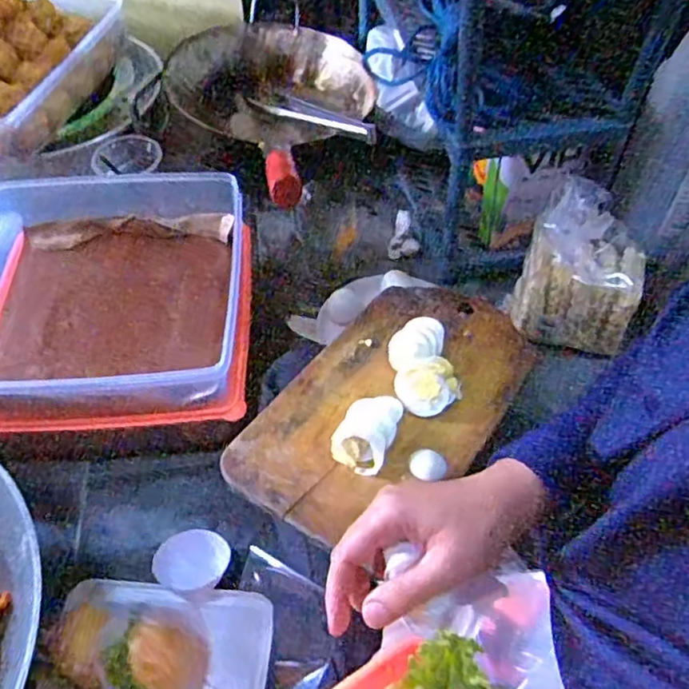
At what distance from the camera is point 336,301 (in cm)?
79.2

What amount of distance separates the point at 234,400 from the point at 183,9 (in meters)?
0.756

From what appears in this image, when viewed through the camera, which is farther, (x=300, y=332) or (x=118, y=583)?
(x=300, y=332)

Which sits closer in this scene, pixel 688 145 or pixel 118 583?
pixel 118 583

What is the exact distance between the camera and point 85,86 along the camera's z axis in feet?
2.848

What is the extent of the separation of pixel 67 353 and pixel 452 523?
1.584 ft

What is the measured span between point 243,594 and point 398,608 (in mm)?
284

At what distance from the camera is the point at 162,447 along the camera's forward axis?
2.236ft

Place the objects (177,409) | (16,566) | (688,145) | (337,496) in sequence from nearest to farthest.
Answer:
(337,496) → (16,566) → (177,409) → (688,145)

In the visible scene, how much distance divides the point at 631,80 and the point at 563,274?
22.0 cm

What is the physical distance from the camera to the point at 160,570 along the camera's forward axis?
0.600 m

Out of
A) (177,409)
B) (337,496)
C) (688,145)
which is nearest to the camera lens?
(337,496)

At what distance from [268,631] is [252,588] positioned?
4.3 cm

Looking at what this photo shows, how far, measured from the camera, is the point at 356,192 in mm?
855

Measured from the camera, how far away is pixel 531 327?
0.747m

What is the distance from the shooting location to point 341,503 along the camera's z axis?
48.8 cm

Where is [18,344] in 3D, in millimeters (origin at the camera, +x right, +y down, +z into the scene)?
(-342, 0, 660)

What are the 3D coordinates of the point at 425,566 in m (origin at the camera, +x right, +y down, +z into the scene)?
(0.046, 0.125, 0.355)

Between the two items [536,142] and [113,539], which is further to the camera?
[536,142]

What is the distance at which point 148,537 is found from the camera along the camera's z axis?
630 mm

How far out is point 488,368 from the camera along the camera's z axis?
23.44 inches

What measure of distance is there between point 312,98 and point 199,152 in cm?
20.2

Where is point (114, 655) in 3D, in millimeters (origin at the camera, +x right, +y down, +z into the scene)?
(-183, 247, 500)
